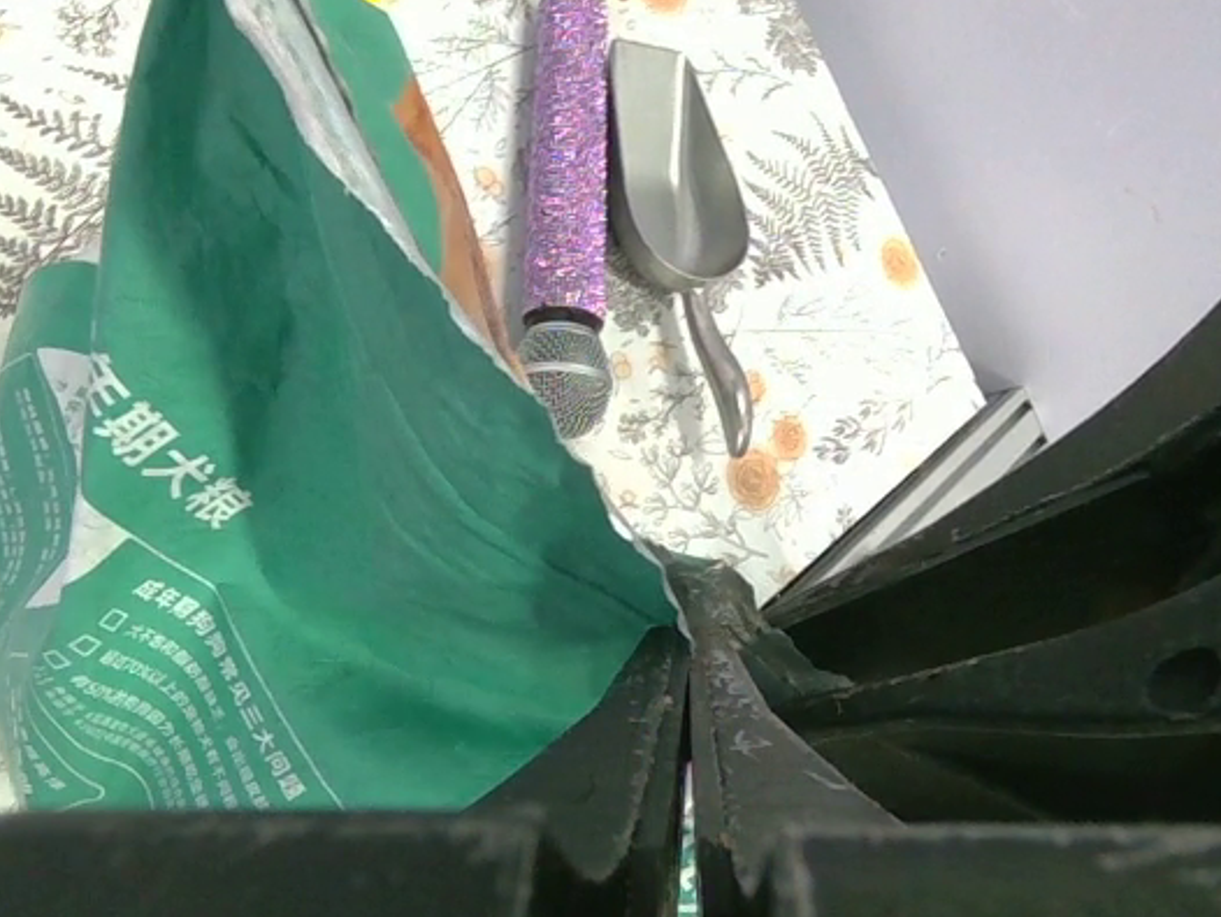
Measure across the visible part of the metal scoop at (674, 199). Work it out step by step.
Physical span ≈ 23.7 cm
Edges: (635, 43), (738, 455)
Span in pixels = sqrt((738 - 635)^2 + (455 - 43)^2) = 425 px
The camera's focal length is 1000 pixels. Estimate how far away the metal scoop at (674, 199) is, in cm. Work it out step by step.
Distance from the camera = focal length * physical span / span in pixels = 1000 * 23.7 / 425 = 55.8 cm
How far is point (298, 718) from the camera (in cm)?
17.6
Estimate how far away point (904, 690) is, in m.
0.136
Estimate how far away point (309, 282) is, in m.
0.146
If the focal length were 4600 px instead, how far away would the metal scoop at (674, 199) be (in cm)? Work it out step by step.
Distance from the camera = focal length * physical span / span in pixels = 4600 * 23.7 / 425 = 256.5 cm
